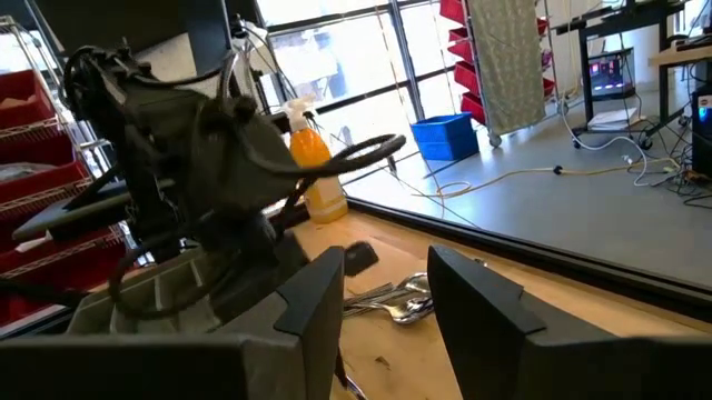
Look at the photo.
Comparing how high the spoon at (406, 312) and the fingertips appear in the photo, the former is lower.
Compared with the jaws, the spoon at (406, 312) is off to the right.
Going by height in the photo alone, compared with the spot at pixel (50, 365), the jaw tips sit higher.
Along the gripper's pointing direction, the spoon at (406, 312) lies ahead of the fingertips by 9.0 in.
